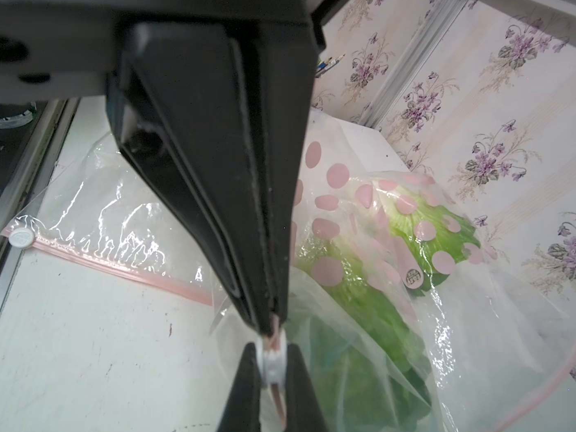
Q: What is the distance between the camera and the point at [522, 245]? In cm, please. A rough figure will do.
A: 56 centimeters.
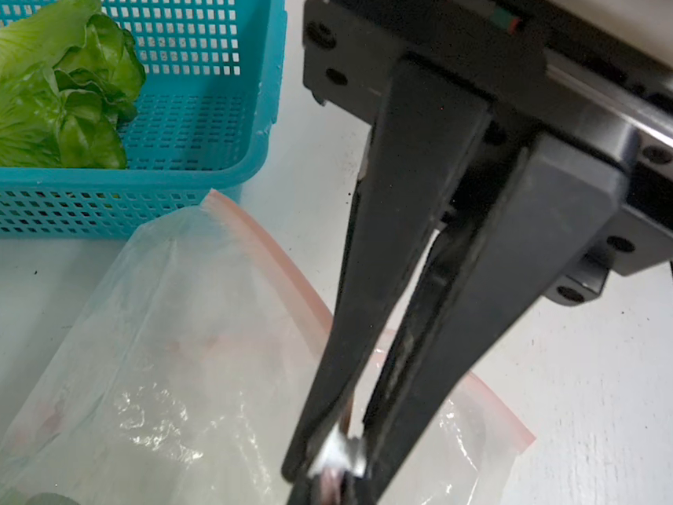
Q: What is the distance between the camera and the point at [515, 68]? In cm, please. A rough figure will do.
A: 10 centimeters.
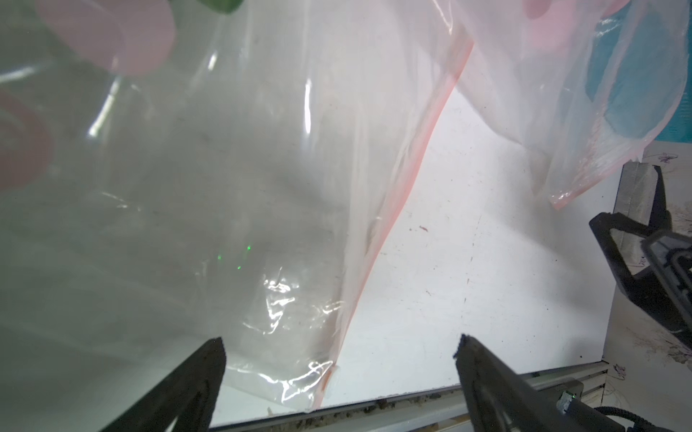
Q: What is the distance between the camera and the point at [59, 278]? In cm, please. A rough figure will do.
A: 8 centimeters.
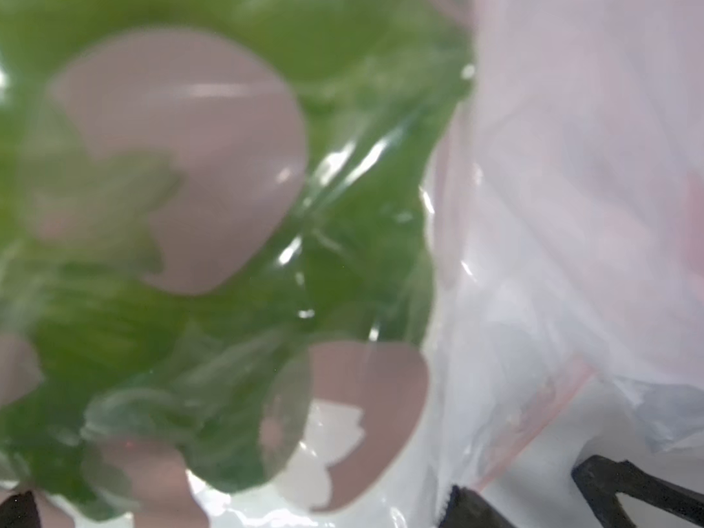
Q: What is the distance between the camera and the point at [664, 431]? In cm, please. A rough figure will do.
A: 25 centimeters.
